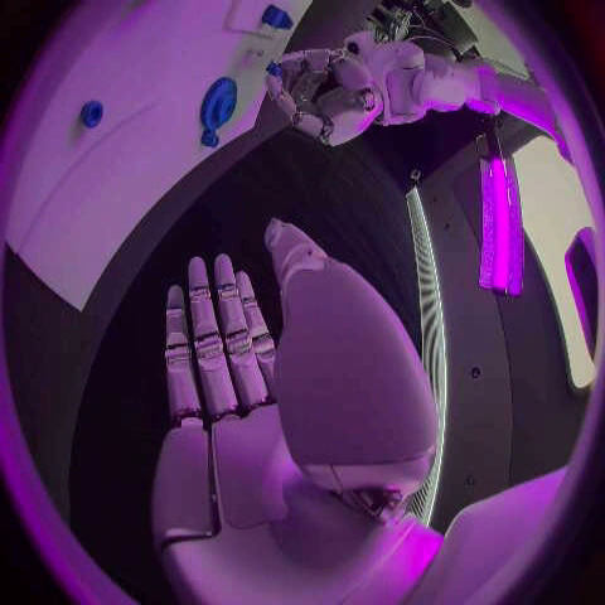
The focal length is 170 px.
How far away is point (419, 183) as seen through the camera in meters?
2.10

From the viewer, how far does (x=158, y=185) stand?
0.473ft

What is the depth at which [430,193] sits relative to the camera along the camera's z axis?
184.2cm

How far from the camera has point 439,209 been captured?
1653mm
